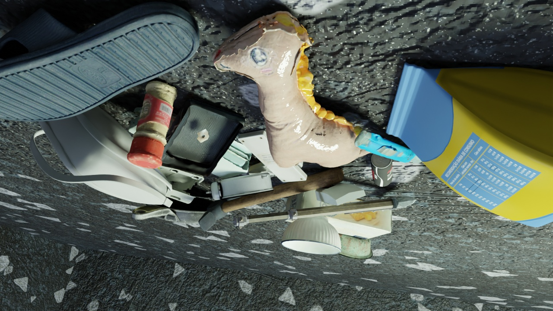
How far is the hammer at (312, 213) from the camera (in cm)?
69.8
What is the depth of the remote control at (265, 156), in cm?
64.7
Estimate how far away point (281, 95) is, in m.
0.422
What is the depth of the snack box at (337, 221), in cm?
86.0
